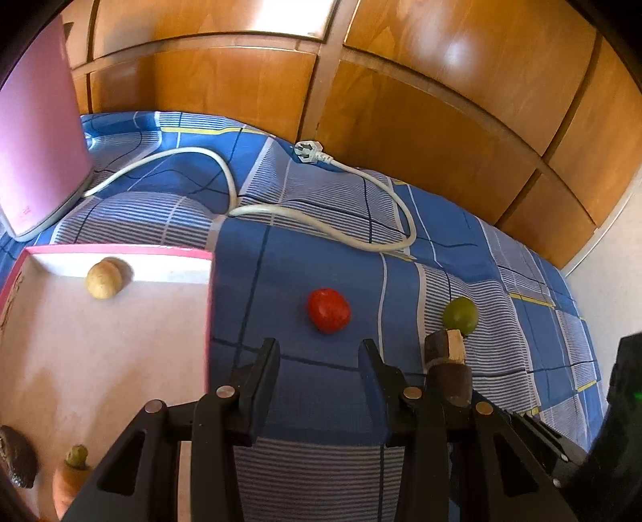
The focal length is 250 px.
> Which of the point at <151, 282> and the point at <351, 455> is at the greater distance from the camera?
point at <151, 282>
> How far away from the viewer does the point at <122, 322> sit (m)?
0.119
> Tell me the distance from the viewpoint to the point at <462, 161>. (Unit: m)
0.294
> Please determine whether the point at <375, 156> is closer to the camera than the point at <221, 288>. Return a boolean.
False
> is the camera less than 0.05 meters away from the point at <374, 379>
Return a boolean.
False
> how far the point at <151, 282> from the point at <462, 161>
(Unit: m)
0.407
